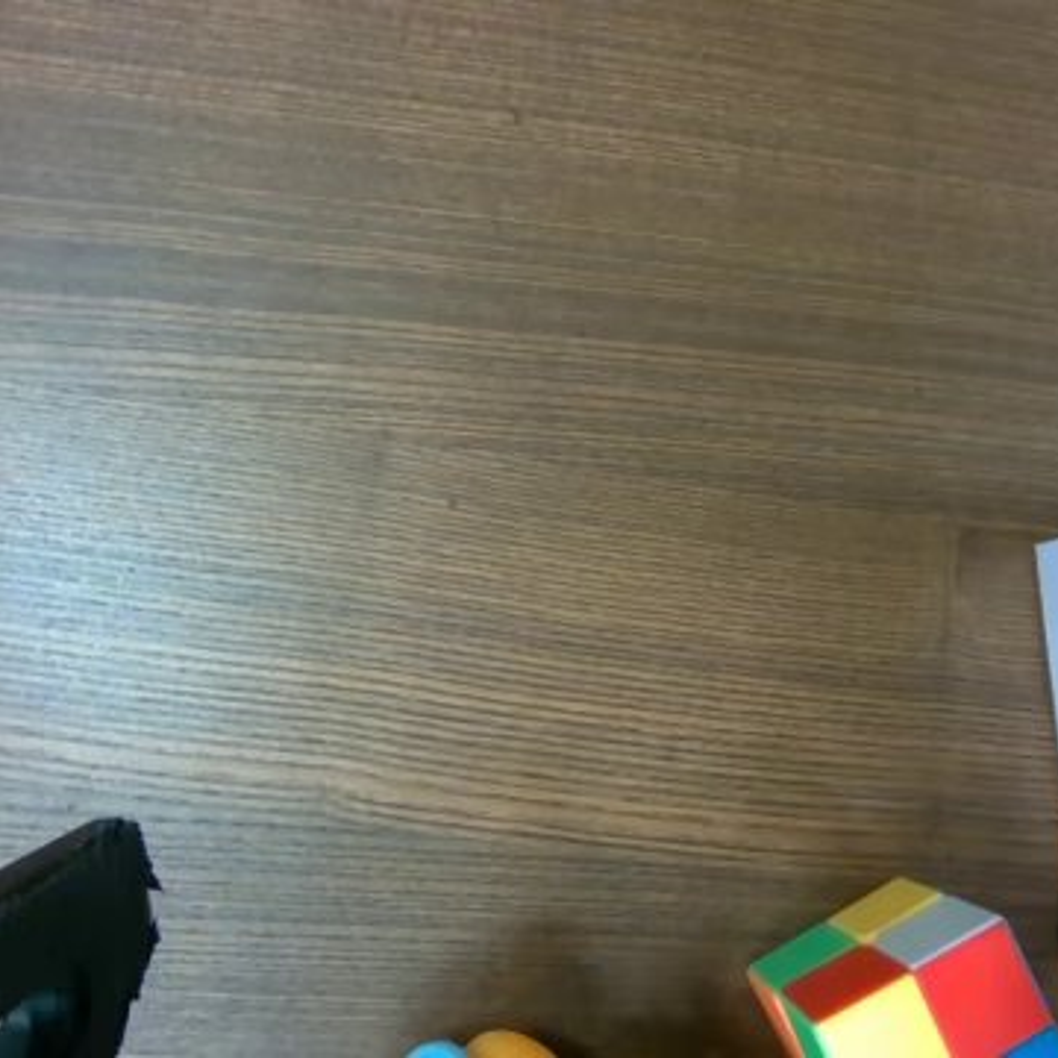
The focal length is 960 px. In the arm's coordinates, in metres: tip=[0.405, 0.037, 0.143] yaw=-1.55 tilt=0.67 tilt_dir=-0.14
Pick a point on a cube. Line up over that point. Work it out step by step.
Cube: at (918, 985)
Where the gripper would land: (528, 780)
Error right in the picture ≈ 0.081 m
Error up in the picture ≈ -0.041 m
Picture right, in the arm's axes = (cos(yaw), sin(yaw)) = (cos(-1.55), sin(-1.55)) = (0.021, -1.000)
Picture up, in the arm's axes = (-sin(yaw), cos(yaw)) = (1.000, 0.021)
Move = error right × picture right + error up × picture up = 0.081 × (0.021, -1.000) + (-0.041) × (1.000, 0.021) = (-0.039, -0.082) m
Goal = tip + move = (0.405, 0.037) + (-0.039, -0.082) = (0.366, -0.045) m
Length of the move = √((-0.039)² + (-0.082)²) = 0.091 m
Already lined up (within 0.02 m)? 0.091 ≥ 0.02, so no
